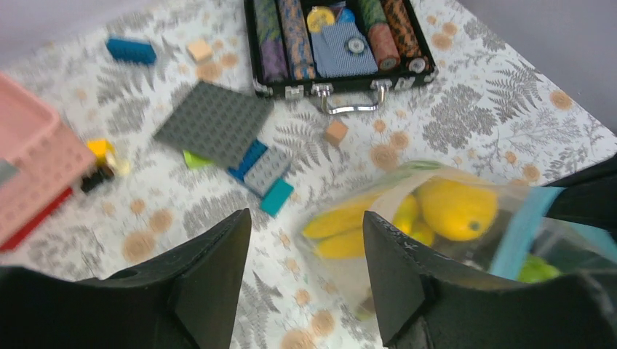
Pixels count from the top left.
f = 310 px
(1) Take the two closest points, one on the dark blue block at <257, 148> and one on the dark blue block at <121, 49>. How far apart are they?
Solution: 21.8 centimetres.
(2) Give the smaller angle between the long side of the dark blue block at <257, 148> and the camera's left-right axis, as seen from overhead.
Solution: 58°.
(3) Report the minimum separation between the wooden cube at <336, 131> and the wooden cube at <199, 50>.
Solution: 22.6 centimetres.
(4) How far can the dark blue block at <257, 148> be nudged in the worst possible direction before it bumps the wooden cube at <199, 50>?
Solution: 17.2 centimetres.
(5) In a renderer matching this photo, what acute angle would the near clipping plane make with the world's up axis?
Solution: 68°.
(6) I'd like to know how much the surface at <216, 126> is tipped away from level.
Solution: 12°.
